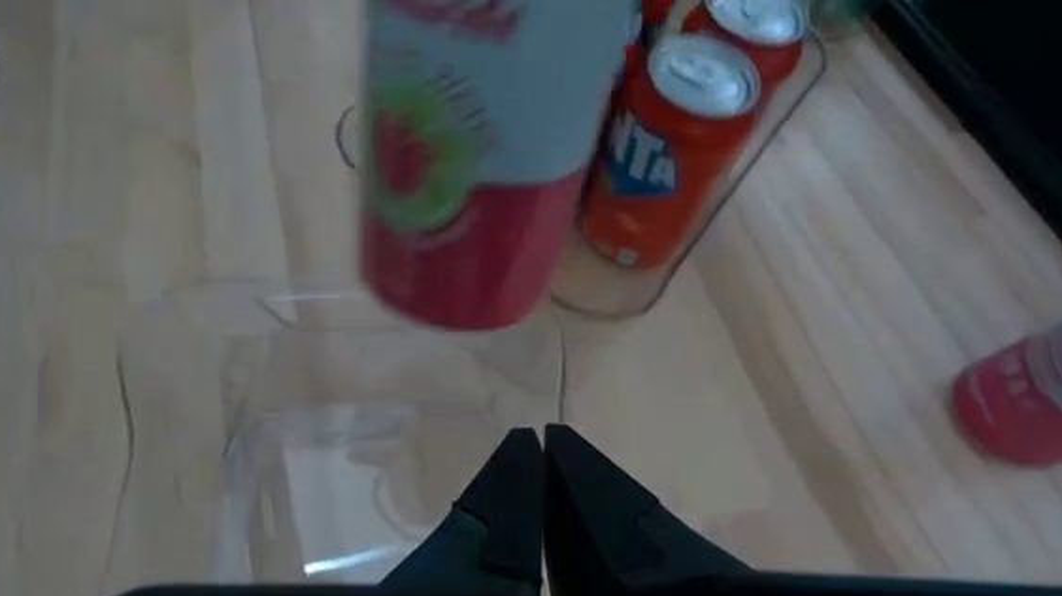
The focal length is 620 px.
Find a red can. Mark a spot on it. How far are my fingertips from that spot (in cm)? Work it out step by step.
Where the fingertips would meet: at (523, 445), depth ~ 10.9 cm
Red can: at (1008, 393), depth ~ 32.1 cm
Ahead = object depth - fingertip depth = 32.1 - 10.9 = 21.2 cm
Right of the fingertips ~ 27.7 cm
Down from the fingertips ~ 0.9 cm
Straight-line distance = sqrt(ahead**2 + right**2 + down**2) = sqrt(21.2**2 + 27.7**2 + 0.9**2) = 34.9 cm
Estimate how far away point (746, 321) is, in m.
0.380
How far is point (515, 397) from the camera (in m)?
0.345
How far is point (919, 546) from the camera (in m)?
0.321
